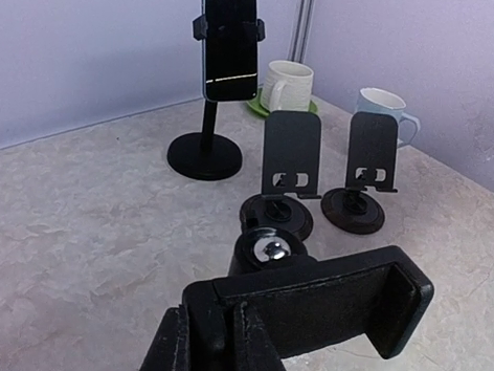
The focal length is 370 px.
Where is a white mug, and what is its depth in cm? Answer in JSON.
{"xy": [287, 86], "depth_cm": 66.7}
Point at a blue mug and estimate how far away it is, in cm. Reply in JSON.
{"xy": [376, 101], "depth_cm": 58.0}
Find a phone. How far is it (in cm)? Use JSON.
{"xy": [229, 1], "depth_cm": 41.2}
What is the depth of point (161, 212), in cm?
44.7
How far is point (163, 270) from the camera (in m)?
0.37
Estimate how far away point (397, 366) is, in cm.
27.3
